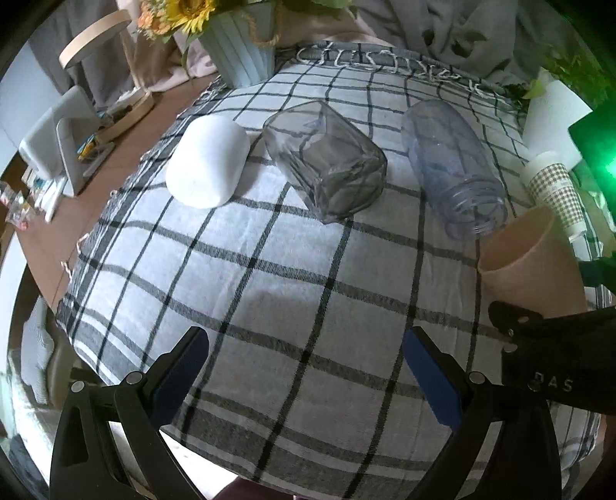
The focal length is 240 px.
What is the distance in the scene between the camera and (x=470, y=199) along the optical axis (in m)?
0.12

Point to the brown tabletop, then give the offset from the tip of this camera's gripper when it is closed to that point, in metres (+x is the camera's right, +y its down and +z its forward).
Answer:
(127, 153), offset (-0.312, -0.224, 0.166)

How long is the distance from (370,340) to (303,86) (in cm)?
36.9

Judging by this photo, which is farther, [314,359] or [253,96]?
[253,96]

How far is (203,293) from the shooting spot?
0.547 ft

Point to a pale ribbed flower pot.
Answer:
(241, 53)

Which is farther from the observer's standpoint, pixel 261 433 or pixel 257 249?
pixel 257 249

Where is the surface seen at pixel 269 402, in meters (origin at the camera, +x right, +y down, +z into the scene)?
(-0.022, 0.090, 0.130)

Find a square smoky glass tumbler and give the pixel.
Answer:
(327, 162)

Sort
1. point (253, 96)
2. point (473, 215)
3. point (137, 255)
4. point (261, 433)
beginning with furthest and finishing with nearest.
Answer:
point (253, 96) → point (137, 255) → point (473, 215) → point (261, 433)

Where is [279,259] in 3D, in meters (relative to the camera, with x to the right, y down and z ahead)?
(-0.019, -0.001, 0.173)

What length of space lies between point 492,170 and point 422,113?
0.08 meters

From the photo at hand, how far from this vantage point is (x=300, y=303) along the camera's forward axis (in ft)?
0.52

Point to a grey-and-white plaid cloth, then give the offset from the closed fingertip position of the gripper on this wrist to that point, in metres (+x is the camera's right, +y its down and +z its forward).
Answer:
[292, 292], offset (-0.008, -0.013, 0.031)

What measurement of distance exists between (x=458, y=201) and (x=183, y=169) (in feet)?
0.66

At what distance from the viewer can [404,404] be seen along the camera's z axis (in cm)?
12.1

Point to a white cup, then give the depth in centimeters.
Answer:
(205, 162), 16.0 centimeters

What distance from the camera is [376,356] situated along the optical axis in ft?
0.45

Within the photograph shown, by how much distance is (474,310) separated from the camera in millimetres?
140

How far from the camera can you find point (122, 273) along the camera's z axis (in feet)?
0.60

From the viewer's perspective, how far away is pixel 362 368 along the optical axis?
0.441 ft

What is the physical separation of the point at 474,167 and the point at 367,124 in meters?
0.16
